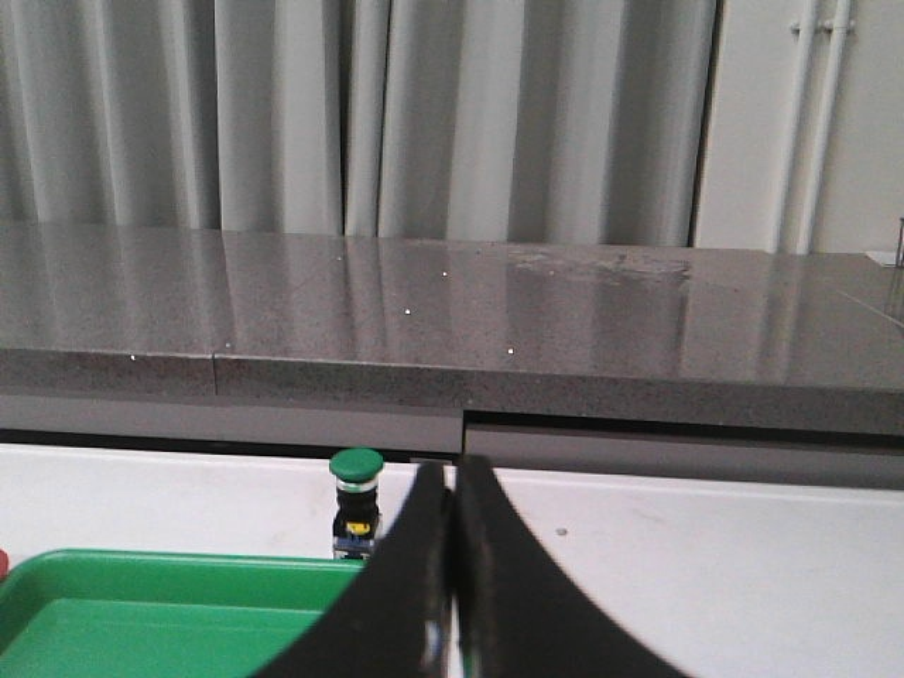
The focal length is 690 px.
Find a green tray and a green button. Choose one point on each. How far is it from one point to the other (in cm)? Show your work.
Green tray: at (82, 613), depth ~ 44.5 cm
Green button: at (356, 465), depth ~ 47.4 cm
Offset in the image plane ~ 19.2 cm
Depth offset = 47.4 - 44.5 = 2.9 cm
Total distance = sqrt(offset in the image plane**2 + depth offset**2) = sqrt(19.2**2 + 2.9**2) = 19.4 cm
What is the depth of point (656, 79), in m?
1.147
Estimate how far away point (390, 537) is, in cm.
8.8
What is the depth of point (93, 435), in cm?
66.7
